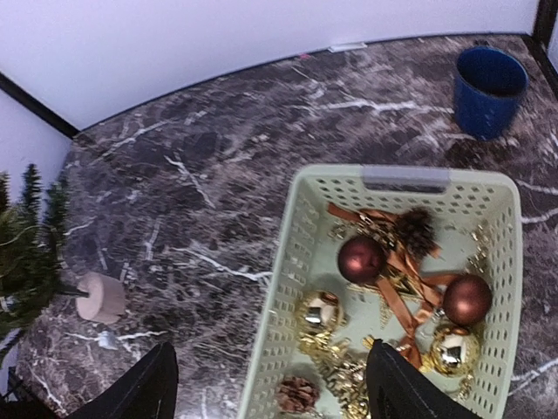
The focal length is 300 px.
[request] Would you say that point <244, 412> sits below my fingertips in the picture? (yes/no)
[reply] Yes.
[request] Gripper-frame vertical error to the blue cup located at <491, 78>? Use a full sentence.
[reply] The gripper's vertical error to the blue cup located at <491, 78>, expressed in its own frame, is 11.5 cm up.
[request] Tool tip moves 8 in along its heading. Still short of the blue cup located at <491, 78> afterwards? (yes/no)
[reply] yes
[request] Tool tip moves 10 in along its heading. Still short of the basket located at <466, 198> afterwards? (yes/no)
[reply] no
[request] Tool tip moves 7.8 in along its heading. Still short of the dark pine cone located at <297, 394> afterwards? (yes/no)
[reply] no
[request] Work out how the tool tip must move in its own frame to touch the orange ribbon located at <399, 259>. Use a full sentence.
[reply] Measured from the fingertips in the end effector's frame, the orange ribbon located at <399, 259> lies 12.8 cm to the right, 7.8 cm down and 16.9 cm forward.
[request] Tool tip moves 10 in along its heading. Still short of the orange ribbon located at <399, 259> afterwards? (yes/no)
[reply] no
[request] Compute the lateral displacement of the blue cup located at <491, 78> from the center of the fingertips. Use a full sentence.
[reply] The off-center distance of the blue cup located at <491, 78> from the gripper centerline is 27.4 cm to the right.
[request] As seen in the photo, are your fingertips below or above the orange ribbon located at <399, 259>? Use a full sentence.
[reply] The fingertips appear below the orange ribbon located at <399, 259> in the photo.
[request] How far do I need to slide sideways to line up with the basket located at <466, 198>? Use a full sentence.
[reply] To be in line with the basket located at <466, 198>, the fingertips should slide 18.1 cm to the right.
